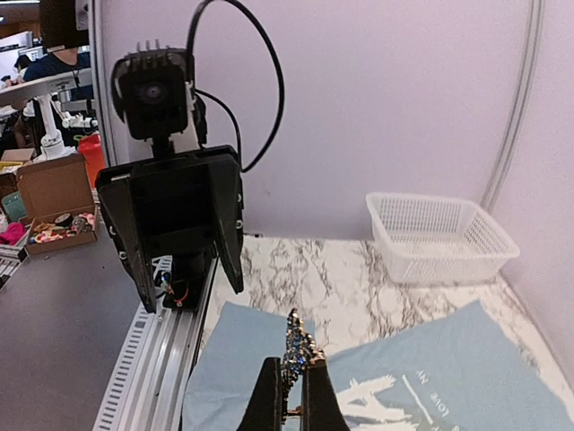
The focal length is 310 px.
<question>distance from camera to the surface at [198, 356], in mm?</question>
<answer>451 mm or so.</answer>
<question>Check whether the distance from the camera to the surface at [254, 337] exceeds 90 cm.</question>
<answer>No.</answer>
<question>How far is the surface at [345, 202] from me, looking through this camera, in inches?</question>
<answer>30.6 in.</answer>
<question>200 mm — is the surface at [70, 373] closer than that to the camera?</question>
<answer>No.</answer>
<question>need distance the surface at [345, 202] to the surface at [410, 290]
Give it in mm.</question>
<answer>About 281 mm, straight-line.</answer>
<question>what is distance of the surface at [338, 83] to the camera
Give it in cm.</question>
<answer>62.1 cm.</answer>
